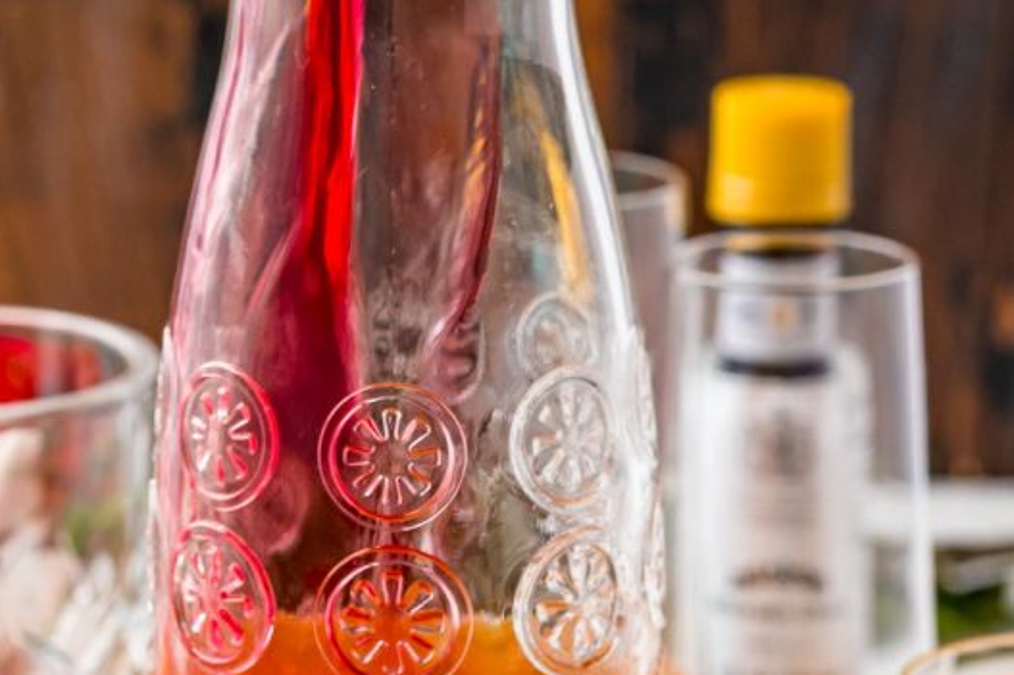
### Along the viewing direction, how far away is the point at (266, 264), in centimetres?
69.6 cm

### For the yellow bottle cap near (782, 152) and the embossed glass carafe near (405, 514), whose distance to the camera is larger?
the yellow bottle cap

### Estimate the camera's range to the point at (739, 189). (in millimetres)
890 mm

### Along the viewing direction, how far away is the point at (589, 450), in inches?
27.5 in

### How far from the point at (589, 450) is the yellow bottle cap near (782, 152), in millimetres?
201 mm

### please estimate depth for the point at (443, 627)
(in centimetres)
69.0 cm

